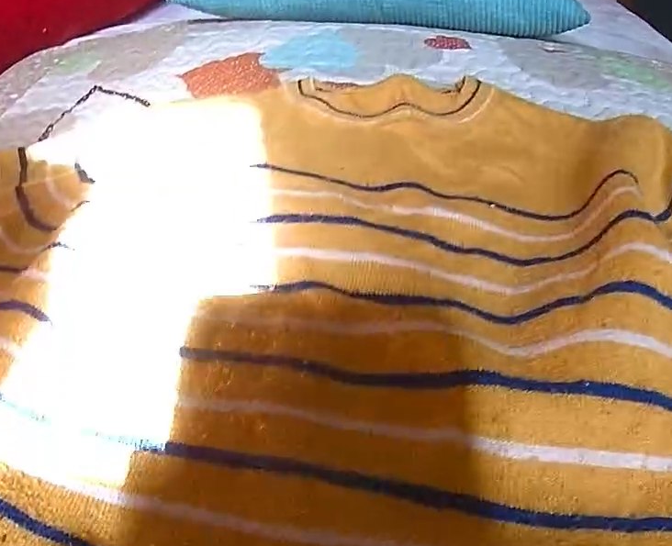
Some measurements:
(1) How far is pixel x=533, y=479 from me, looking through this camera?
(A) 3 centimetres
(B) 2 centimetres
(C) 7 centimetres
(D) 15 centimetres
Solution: (D) 15 centimetres
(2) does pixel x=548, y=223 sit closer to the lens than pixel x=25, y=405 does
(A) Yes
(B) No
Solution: (B) No
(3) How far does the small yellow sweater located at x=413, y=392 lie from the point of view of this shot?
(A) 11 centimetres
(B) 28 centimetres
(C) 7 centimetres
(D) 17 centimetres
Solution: (D) 17 centimetres
